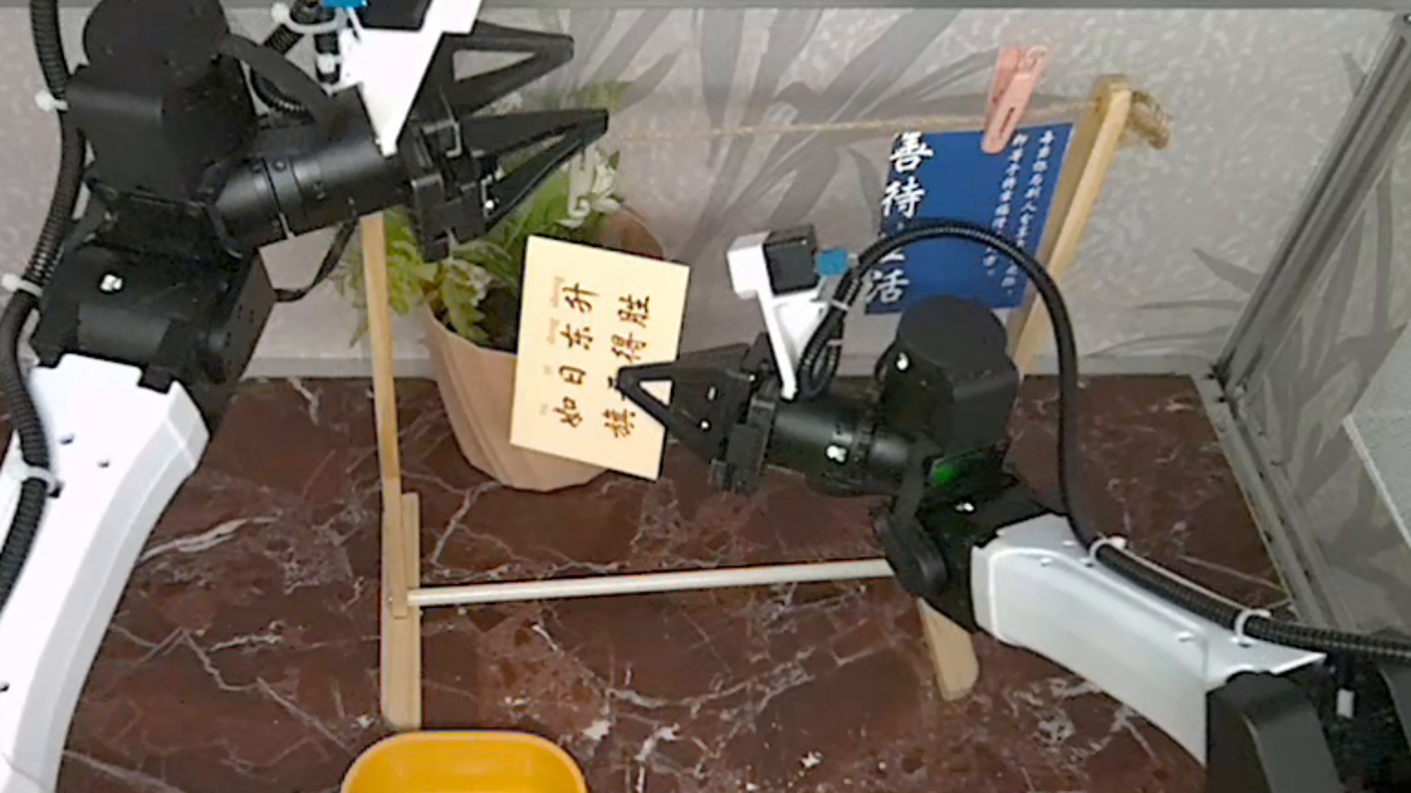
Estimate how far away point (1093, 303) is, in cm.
122.6
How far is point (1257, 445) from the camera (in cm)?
123.2
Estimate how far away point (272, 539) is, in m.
1.116
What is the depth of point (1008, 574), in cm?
67.5
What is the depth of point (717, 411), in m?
0.801
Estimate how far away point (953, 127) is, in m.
0.748
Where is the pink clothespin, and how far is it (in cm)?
(1016, 85), 71.0 cm
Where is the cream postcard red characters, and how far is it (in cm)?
(590, 315), 81.6 cm
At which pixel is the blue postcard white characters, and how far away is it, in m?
(1005, 173), 0.776 m
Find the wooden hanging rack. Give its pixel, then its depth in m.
(1120, 118), 0.734 m
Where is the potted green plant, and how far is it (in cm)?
(468, 301), 100.6 cm
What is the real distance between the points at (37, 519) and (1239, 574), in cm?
94.9
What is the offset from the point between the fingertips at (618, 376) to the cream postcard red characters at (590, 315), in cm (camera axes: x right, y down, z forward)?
-1.7, -3.6, -0.9
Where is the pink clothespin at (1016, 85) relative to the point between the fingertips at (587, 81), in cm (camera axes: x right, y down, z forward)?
22.8, -2.1, 7.7
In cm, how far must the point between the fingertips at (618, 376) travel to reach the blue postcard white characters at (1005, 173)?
25.2
